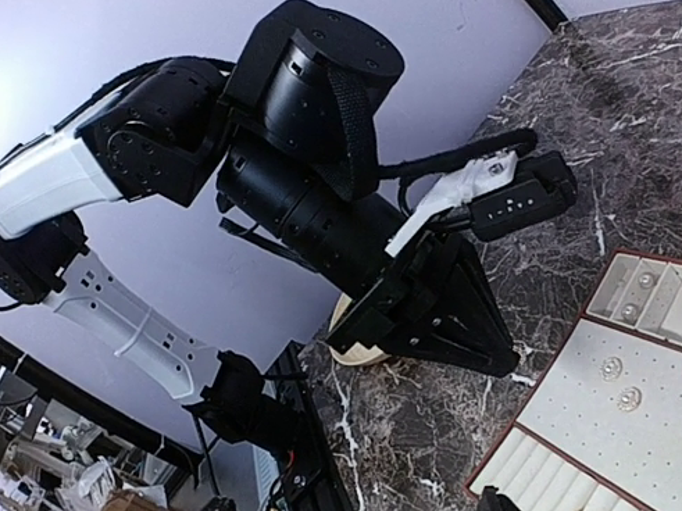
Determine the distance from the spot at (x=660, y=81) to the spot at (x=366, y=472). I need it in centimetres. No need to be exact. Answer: around 51 centimetres
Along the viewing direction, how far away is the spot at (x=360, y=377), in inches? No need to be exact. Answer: around 21 inches
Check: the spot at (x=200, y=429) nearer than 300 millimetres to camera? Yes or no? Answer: no
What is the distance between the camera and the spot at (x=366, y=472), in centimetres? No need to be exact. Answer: around 43 centimetres
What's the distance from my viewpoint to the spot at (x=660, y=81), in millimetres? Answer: around 401 millimetres
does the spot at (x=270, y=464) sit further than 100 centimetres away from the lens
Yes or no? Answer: no
